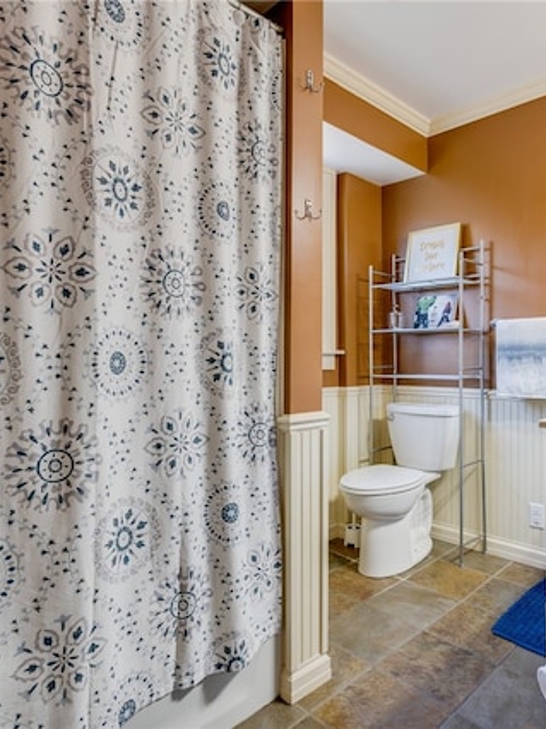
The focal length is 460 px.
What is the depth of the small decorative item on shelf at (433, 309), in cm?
268.6
